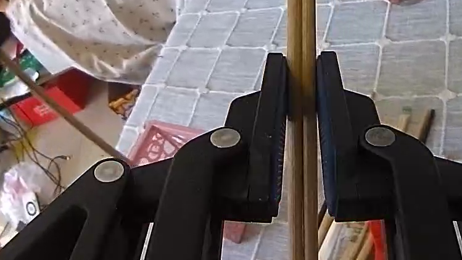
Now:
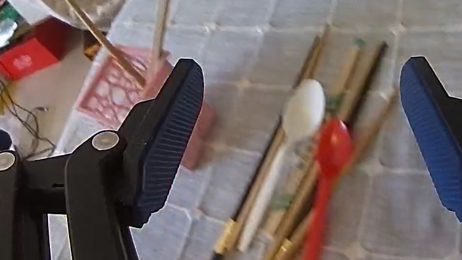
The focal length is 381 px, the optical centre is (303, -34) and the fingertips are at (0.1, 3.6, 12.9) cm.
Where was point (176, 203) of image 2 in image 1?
out of view
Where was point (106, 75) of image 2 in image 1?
[151, 137]
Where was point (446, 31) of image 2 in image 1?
out of view
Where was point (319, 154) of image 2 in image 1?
[372, 226]
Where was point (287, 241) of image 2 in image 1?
out of view
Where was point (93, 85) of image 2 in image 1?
[142, 143]
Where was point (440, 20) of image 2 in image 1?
out of view
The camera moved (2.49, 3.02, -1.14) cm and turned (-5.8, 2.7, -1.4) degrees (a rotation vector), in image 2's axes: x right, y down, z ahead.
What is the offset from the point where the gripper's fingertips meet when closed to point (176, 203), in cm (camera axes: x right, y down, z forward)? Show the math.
Match in image 1: out of view, so can't triangulate
Estimated depth ≈ 28.1 cm
Right of the camera ≈ -11.5 cm
Down from the camera ≈ 21.3 cm
From the fingertips = (right, down, depth) - fingertips = (-11.5, 21.3, 28.1) - (0.1, 3.6, 12.9) = (-11.6, 17.7, 15.2) cm
Between the fingers? no
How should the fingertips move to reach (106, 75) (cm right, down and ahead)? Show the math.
Match in image 1: (151, 137)
Lens distortion: too large to triangulate
Estimated depth ≈ 30.0 cm
Right of the camera ≈ -17.8 cm
Down from the camera ≈ 9.7 cm
From the fingertips = (right, down, depth) - fingertips = (-17.8, 9.7, 30.0) - (0.1, 3.6, 12.9) = (-17.9, 6.1, 17.1) cm
Between the fingers? no
